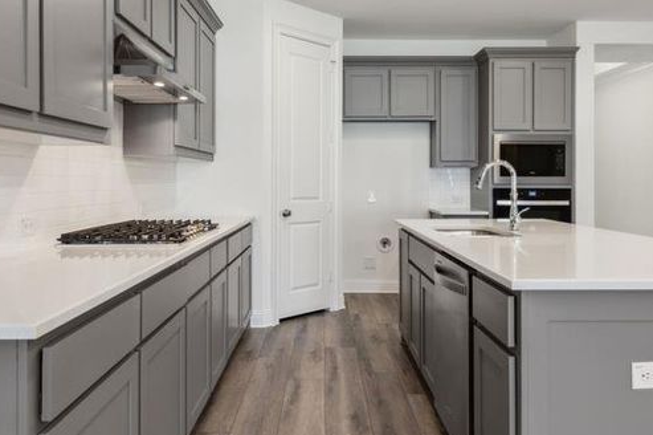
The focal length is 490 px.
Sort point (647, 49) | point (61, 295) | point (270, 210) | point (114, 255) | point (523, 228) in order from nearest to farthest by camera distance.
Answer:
1. point (61, 295)
2. point (114, 255)
3. point (523, 228)
4. point (270, 210)
5. point (647, 49)

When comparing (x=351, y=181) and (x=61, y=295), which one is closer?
(x=61, y=295)

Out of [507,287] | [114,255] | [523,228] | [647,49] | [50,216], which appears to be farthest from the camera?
[647,49]

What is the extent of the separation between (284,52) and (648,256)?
3.13 meters

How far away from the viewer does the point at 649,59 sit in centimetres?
534

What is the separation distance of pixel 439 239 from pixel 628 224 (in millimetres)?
5285

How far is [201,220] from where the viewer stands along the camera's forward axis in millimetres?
3128

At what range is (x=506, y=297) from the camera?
151cm

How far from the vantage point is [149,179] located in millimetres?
3449

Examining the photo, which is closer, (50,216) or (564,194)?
(50,216)

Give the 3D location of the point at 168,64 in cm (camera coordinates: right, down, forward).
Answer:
(-79, -78, 244)

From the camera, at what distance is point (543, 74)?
4.67m

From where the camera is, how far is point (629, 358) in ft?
4.84

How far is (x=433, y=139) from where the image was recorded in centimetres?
508

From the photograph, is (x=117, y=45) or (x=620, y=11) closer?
(x=117, y=45)

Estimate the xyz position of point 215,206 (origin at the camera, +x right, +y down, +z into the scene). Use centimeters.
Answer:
(-90, -11, 400)

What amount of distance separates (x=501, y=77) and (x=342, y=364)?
3.12m

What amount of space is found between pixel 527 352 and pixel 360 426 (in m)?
1.25

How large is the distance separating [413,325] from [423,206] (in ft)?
7.97

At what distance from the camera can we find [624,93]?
6.38 m

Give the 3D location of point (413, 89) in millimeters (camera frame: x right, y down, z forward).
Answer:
(895, -1316, 4954)

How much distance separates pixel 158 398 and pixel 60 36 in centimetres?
124

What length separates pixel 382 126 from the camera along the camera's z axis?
5.28m
